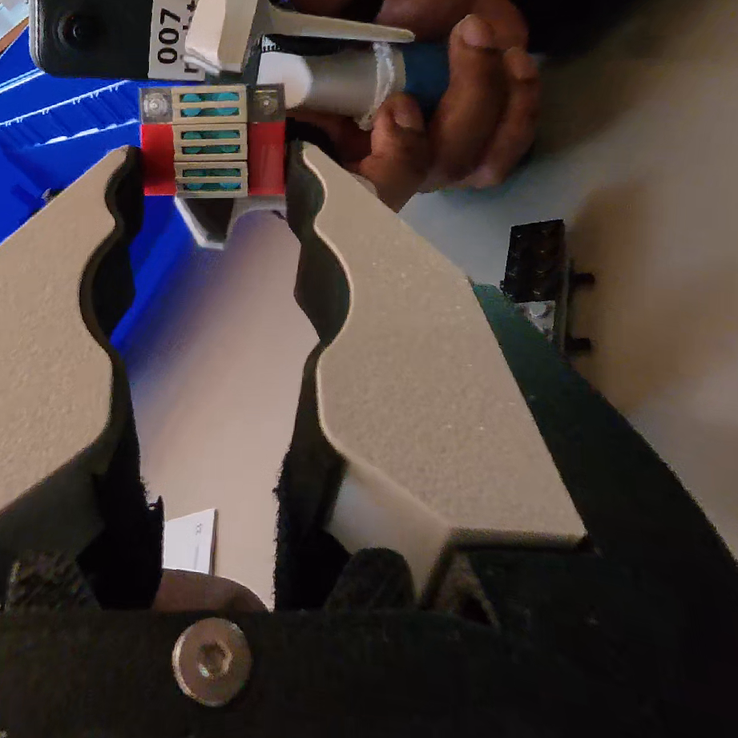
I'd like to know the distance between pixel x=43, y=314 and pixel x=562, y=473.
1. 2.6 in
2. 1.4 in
1
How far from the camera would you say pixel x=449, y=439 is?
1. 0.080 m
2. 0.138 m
1
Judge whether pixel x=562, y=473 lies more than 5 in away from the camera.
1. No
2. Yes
1
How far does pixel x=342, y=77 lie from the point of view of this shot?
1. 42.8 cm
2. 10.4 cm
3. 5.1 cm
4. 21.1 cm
4
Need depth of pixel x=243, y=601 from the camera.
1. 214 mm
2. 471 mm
1
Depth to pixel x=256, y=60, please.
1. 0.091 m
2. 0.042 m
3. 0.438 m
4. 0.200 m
4
